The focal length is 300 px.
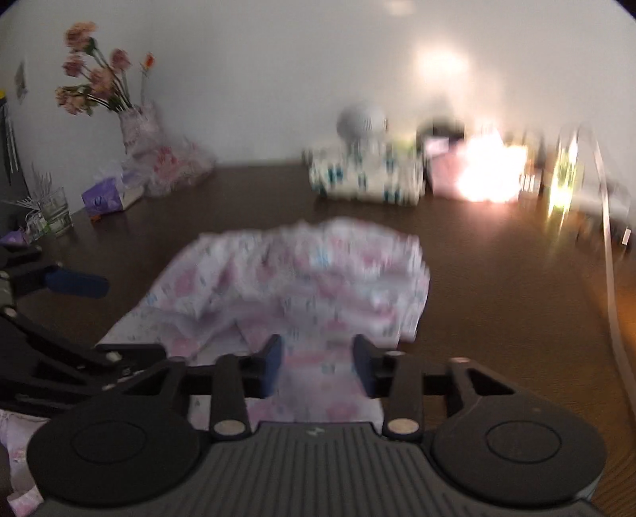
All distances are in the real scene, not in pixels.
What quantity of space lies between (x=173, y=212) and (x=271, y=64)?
0.397 metres

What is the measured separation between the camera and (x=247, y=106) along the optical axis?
62.7 centimetres

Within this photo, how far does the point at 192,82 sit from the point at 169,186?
1.024 ft

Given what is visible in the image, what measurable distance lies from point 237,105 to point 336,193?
429mm

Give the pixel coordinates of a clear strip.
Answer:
(610, 278)

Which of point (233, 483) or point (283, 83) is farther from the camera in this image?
point (283, 83)

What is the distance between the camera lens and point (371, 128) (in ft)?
1.650

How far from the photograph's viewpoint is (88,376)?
0.094 meters

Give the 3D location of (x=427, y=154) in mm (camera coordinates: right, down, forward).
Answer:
(195, -210, 476)

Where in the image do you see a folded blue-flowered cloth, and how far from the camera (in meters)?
[366, 179], 0.392 meters

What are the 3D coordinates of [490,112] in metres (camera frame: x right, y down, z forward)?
(0.334, -0.308, 0.444)

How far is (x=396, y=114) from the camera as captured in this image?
0.527 m

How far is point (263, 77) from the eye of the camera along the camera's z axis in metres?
0.570

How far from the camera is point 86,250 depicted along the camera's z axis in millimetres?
423

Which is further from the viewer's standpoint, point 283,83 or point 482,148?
point 283,83

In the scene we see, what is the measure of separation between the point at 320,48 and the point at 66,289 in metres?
0.614

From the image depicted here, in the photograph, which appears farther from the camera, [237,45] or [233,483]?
[237,45]

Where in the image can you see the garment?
(302,286)

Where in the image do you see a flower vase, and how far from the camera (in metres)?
[137, 127], 0.664 metres

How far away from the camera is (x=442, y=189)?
1.373ft

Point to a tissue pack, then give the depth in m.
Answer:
(105,199), 0.532 m

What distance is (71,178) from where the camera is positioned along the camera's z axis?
33.55 inches

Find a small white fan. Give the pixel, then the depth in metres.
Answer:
(360, 119), 0.507 metres
